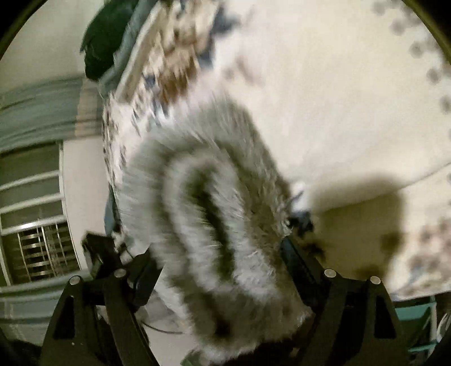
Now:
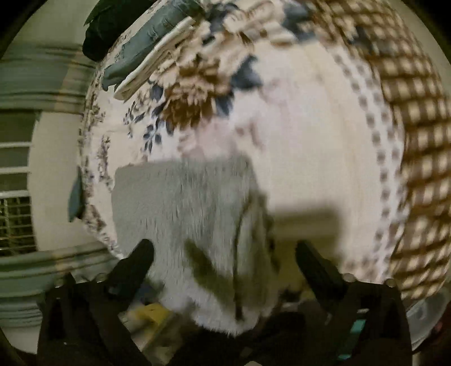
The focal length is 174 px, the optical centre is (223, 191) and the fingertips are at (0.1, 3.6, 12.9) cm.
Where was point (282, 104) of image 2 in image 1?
[267, 25]
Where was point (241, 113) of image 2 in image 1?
[225, 55]
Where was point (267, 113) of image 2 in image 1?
[253, 42]
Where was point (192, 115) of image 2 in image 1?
[180, 84]
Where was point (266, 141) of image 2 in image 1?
[262, 69]
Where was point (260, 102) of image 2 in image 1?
[243, 35]
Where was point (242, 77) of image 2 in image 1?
[219, 22]
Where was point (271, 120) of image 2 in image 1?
[260, 45]
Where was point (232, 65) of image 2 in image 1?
[207, 19]
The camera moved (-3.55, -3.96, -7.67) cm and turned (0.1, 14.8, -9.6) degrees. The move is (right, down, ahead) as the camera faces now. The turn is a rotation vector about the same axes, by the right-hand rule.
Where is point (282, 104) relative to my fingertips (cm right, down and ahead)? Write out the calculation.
Same point in image 1: (267, 25)
Lens distortion: too large to triangulate
Depth: about 19.0 cm
Right of the camera: about 7.4 cm
Down from the camera: about -10.9 cm
Offset = (right, down, depth) - fingertips = (7.4, -10.9, 19.0) - (0.1, 3.6, 12.9) = (7.3, -14.5, 6.1) cm
Between the fingers? no
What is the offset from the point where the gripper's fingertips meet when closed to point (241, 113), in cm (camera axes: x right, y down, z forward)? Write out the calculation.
Same point in image 1: (225, 55)
Lens distortion: too large to triangulate
Depth: about 22.1 cm
Right of the camera: about 2.6 cm
Down from the camera: about -10.7 cm
Offset = (right, down, depth) - fingertips = (2.6, -10.7, 22.1) - (0.1, 3.6, 12.9) = (2.5, -14.3, 9.2) cm
Between the fingers? no
